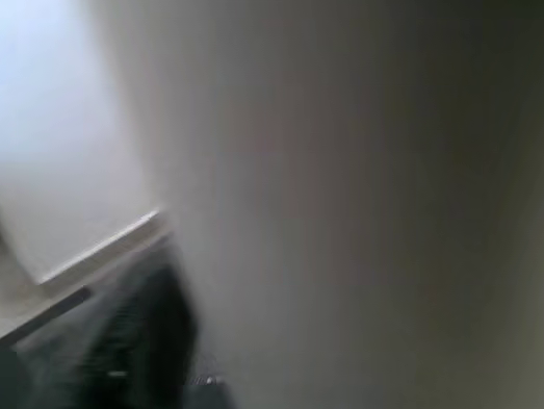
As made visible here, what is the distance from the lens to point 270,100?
0.154 feet

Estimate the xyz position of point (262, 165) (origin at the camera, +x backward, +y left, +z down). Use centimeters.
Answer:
(-4.8, 0.1, -0.4)

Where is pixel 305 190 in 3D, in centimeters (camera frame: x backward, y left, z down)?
(-4.7, -0.4, -0.2)

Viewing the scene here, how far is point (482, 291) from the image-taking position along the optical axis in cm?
4.3

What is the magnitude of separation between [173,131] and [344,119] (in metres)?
0.018

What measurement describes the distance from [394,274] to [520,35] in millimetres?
28

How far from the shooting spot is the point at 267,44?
0.151 feet

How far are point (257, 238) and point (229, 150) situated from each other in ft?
0.039

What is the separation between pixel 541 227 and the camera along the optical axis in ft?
0.131

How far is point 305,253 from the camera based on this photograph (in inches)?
1.99

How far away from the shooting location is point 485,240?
0.136 feet

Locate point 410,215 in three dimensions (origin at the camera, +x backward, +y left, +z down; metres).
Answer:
(-0.046, -0.015, 0.001)

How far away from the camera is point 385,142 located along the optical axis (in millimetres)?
44

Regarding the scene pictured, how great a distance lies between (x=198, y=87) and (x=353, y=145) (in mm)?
17

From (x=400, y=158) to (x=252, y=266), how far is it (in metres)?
0.024

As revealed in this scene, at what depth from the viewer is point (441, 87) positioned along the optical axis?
0.043 meters

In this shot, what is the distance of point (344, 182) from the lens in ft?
0.153
